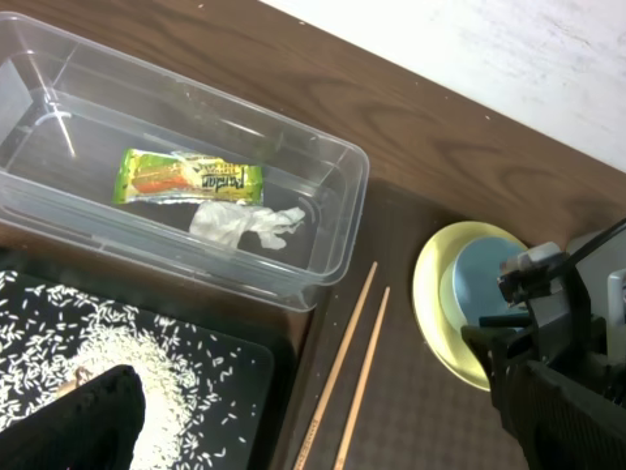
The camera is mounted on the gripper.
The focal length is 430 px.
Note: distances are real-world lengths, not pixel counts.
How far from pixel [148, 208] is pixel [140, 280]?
6.9 centimetres
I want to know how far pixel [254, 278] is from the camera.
37.5 centimetres
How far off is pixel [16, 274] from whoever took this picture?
35.7 centimetres
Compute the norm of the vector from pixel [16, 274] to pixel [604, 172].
73.9 centimetres
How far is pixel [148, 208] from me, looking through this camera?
40.3 centimetres
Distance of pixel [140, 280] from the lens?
38.2 centimetres
